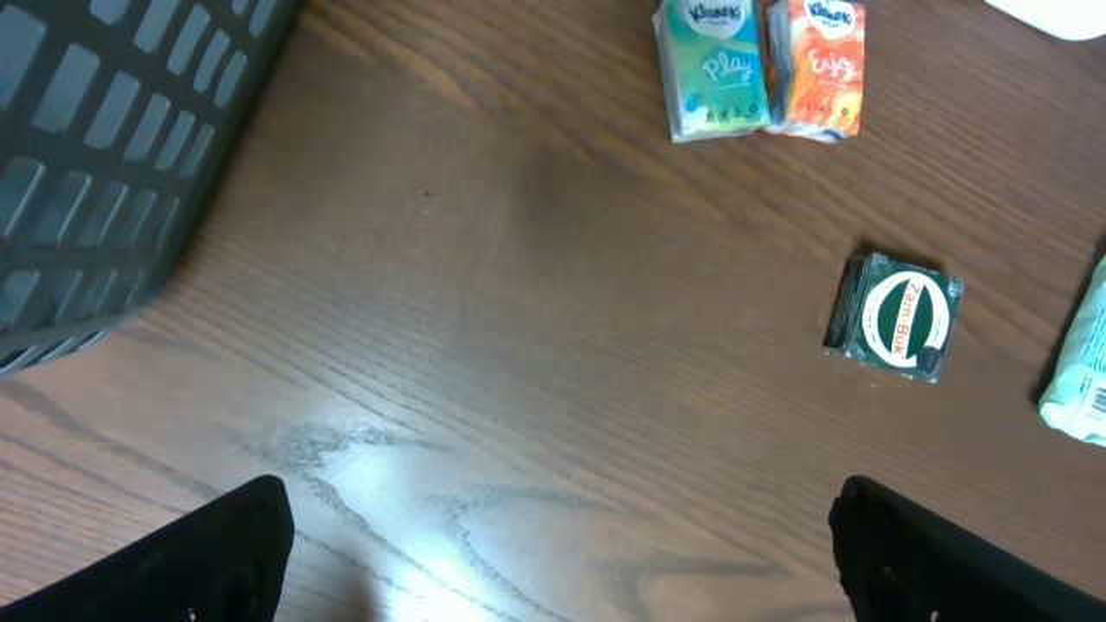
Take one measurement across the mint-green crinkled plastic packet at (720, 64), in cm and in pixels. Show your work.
Actual span ≈ 5.4 cm
Edges: (662, 73), (761, 59)
Apparent span = √((761 - 662)² + (73 - 59)²) = 100 px
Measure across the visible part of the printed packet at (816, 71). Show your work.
Actual span ≈ 5.1 cm
Edges: (775, 71), (863, 71)
Apparent span = 863 - 775 = 88 px
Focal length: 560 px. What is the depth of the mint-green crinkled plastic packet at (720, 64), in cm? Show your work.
Depth = focal length · actual span / apparent span = 560 · 5.4 / 100 = 30.2 cm
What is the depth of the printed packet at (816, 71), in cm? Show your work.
Depth = focal length · actual span / apparent span = 560 · 5.1 / 88 = 32.5 cm
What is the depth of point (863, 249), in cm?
34.6
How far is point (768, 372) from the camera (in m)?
0.341
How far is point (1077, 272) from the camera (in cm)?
36.3
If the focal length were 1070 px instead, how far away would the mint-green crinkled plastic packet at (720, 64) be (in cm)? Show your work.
Depth = focal length · actual span / apparent span = 1070 · 5.4 / 100 = 57.8 cm
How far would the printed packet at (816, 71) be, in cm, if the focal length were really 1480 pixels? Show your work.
Depth = focal length · actual span / apparent span = 1480 · 5.1 / 88 = 85.8 cm
